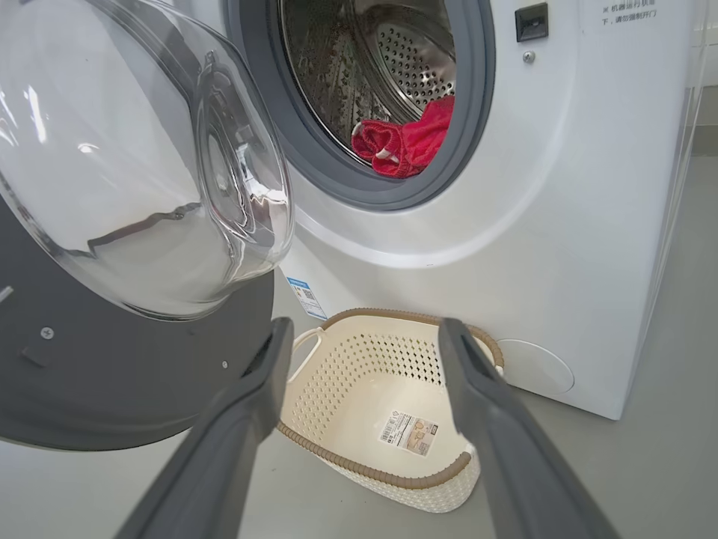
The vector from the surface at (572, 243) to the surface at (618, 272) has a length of five centimetres.
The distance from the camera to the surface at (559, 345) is forty-three centimetres.
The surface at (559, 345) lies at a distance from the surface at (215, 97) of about forty-five centimetres.
